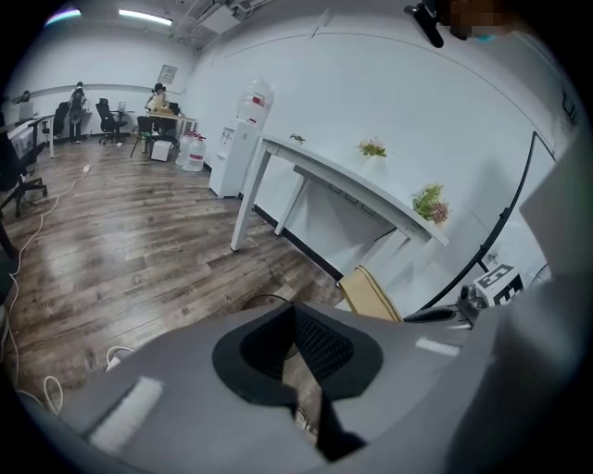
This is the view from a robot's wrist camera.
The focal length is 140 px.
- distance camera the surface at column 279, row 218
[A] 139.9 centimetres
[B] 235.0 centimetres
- A
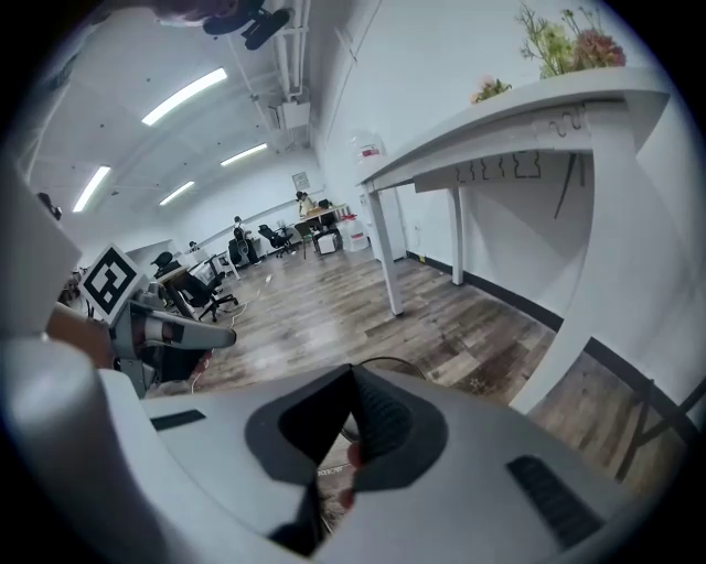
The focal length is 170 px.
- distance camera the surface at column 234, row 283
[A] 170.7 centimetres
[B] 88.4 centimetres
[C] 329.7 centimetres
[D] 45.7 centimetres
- C
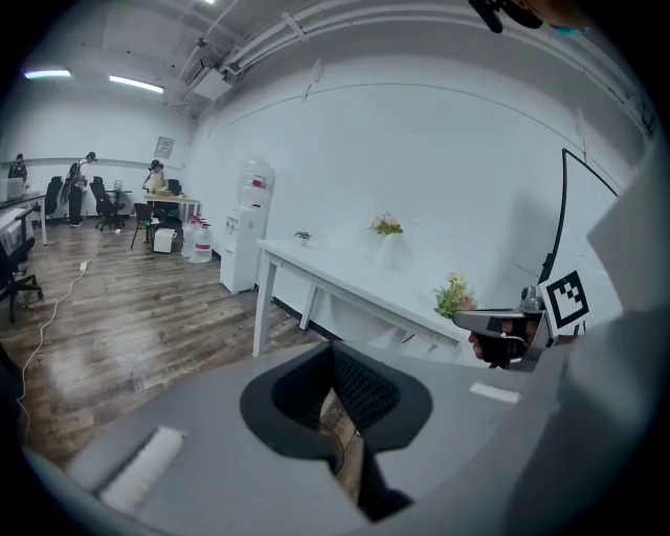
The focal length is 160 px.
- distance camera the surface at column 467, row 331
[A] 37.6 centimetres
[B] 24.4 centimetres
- A
